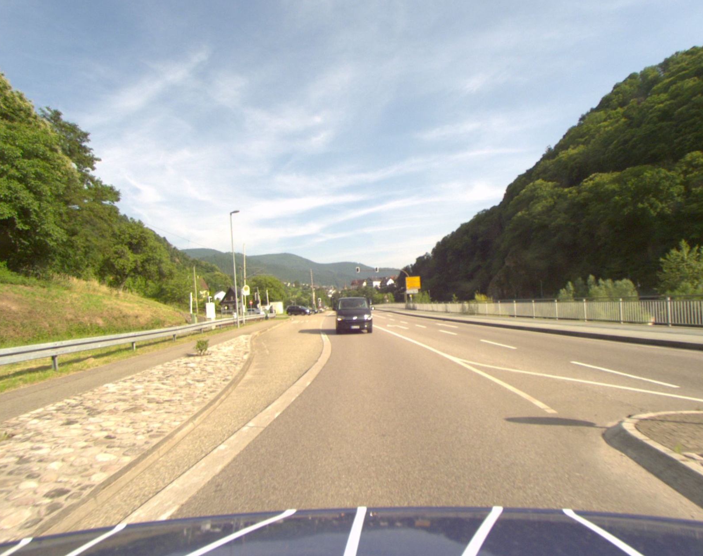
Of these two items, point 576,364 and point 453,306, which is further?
point 453,306

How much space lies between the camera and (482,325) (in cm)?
2491

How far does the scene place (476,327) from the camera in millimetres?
23784

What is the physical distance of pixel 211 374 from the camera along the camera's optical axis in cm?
933

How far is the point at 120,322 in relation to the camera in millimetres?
30272

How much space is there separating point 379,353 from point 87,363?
862 centimetres

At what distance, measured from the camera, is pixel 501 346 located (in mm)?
13886

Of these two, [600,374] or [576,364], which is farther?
[576,364]

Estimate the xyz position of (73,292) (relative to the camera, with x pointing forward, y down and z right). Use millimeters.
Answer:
(30754, 1163, -20762)

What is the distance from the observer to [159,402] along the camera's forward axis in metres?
6.78

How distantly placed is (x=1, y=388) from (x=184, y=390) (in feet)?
13.3

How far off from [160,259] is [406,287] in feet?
116

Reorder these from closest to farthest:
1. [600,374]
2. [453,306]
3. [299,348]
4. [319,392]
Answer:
[319,392]
[600,374]
[299,348]
[453,306]

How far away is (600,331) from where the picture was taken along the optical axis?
15.9 metres

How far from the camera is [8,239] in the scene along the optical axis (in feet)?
104

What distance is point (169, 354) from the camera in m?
14.1

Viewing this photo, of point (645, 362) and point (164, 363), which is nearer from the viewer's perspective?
point (645, 362)

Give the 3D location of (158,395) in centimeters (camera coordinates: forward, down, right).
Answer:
(725, 215, -349)

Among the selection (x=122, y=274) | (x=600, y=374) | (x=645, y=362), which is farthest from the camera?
(x=122, y=274)

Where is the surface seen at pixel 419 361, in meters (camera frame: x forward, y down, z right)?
(11.05, 2.35, 1.93)

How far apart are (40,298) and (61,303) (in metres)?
1.33

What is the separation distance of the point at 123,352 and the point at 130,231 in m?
33.7

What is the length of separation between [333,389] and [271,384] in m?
1.44
